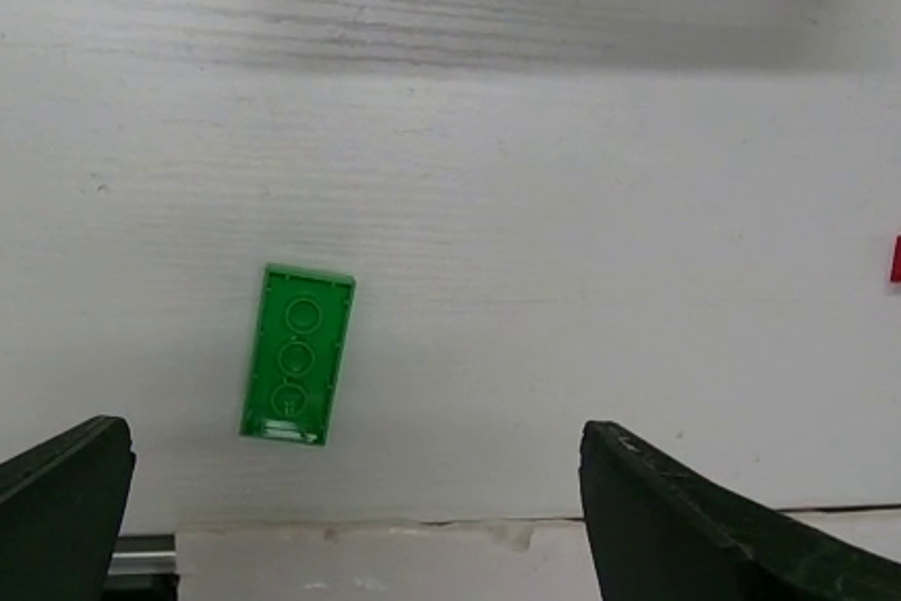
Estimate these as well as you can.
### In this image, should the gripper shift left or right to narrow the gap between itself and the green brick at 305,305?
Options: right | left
left

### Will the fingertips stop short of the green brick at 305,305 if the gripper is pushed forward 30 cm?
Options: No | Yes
No

